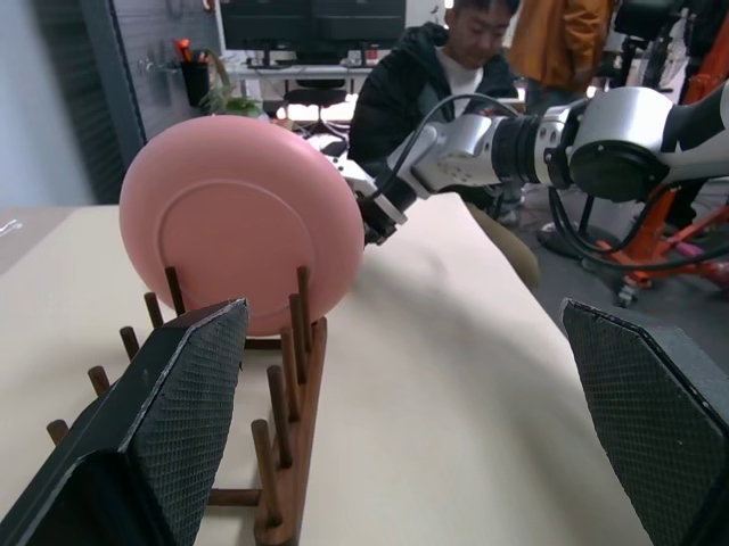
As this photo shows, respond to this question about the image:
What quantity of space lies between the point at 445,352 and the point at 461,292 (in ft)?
0.349

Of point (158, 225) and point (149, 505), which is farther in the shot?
point (158, 225)

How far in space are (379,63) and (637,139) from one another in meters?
0.906

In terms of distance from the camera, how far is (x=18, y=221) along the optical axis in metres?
0.641

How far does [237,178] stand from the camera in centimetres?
30.6

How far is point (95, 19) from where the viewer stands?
35.36 inches

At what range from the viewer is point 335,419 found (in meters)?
0.328

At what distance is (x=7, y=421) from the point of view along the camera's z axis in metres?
0.323

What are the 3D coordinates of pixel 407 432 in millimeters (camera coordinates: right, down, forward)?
(30, 111, 317)

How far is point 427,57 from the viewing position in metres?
1.042

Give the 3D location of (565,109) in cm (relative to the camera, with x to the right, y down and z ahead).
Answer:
(16.2, -13.5, 35.9)

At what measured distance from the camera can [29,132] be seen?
2.941 ft

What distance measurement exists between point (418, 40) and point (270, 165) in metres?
0.909

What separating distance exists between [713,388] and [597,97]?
1.130 ft

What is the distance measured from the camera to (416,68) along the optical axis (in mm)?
1052

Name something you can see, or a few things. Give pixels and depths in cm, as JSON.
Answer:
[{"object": "seated person", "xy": [456, 68], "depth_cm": 105.8}]

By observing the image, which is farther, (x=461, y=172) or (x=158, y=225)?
(x=461, y=172)

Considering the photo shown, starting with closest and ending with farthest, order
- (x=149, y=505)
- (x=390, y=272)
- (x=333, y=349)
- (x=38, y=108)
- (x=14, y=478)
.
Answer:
(x=149, y=505)
(x=14, y=478)
(x=333, y=349)
(x=390, y=272)
(x=38, y=108)
